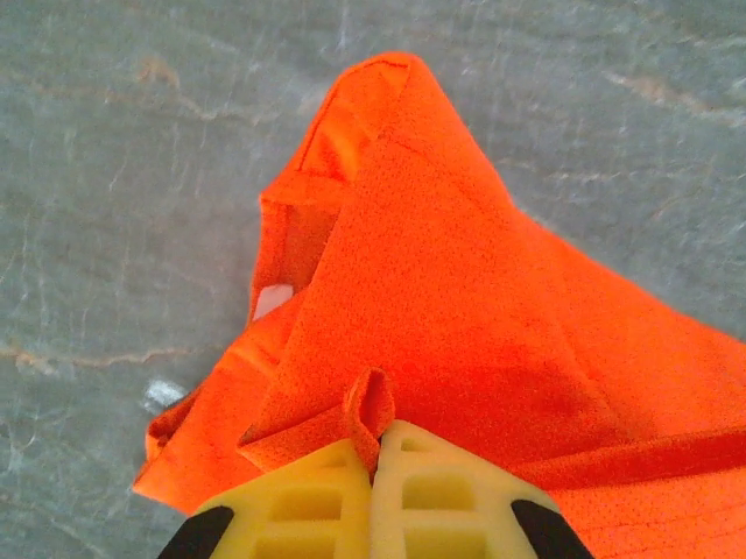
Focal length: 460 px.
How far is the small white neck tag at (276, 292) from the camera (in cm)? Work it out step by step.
Actual span ≈ 1.8 cm
Endpoints: (255, 307), (288, 285)
Span in the image = √((288 − 255)² + (307 − 285)²) = 40 px
Depth = focal length × actual span ÷ span in the image = 460 × 1.8 ÷ 40 = 20.7 cm
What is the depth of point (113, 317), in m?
0.22
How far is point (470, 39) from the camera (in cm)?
21.9
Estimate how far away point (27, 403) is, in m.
0.22
